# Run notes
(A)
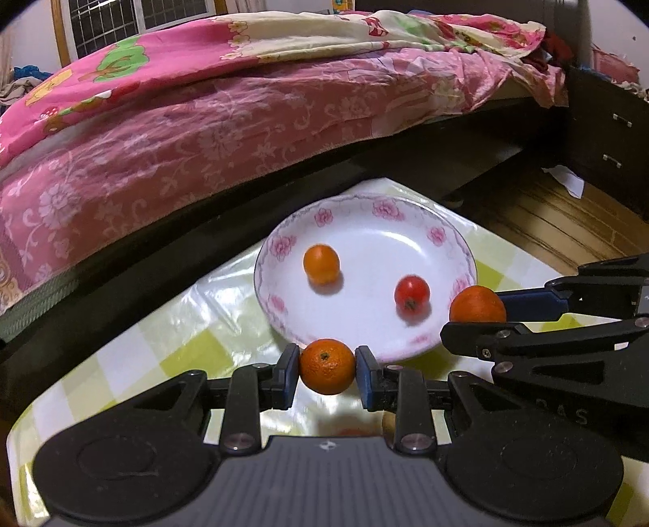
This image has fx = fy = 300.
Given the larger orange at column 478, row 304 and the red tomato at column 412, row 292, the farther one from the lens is the red tomato.
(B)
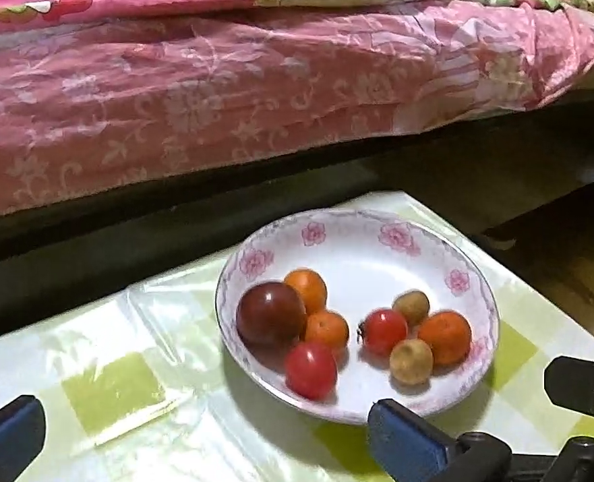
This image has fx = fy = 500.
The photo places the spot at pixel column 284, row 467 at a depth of 10.1 inches.
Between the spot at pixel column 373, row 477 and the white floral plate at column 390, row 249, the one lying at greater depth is the white floral plate at column 390, row 249.
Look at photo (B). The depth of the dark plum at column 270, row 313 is 11.4 inches.
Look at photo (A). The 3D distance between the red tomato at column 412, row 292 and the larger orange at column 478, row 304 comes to 3.0 inches.
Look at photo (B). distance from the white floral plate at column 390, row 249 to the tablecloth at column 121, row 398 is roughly 8.8 inches
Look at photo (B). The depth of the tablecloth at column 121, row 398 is 11.1 inches.
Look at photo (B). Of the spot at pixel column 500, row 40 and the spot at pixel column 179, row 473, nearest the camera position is the spot at pixel column 179, row 473.
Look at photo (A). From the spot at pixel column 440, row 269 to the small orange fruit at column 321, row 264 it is 4.2 inches.
